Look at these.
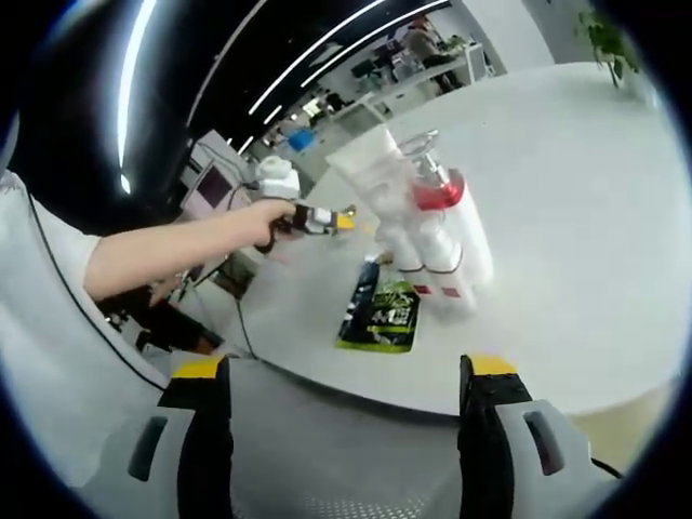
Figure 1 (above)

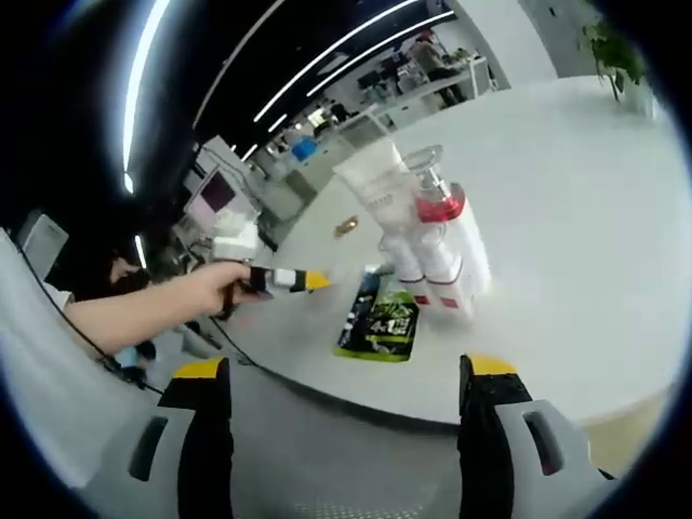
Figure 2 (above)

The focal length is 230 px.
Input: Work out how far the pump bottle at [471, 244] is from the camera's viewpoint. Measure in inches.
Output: 6.7 inches
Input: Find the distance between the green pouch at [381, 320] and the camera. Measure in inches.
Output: 11.4 inches
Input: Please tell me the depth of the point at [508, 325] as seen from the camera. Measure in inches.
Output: 6.9 inches
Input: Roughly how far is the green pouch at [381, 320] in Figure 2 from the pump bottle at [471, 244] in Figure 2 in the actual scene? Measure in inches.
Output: 6.4 inches
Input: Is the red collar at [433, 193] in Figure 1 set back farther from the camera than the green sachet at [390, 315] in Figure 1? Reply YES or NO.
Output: NO
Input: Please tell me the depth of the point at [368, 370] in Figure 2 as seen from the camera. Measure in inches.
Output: 9.8 inches
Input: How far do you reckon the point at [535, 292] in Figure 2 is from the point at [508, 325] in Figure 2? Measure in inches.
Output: 1.9 inches
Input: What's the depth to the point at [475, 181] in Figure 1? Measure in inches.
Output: 12.8 inches
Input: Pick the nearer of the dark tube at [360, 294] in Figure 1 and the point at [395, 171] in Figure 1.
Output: The point at [395, 171] in Figure 1
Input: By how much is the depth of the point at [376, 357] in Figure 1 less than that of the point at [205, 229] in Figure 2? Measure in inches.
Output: 24.3 inches
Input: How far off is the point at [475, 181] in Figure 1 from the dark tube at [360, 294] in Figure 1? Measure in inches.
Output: 10.7 inches
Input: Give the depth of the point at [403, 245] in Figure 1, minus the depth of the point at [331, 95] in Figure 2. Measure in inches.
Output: -169.9 inches
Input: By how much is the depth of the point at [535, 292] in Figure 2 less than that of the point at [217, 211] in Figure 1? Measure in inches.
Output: 24.4 inches
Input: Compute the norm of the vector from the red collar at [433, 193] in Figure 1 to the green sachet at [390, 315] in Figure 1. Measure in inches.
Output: 6.6 inches
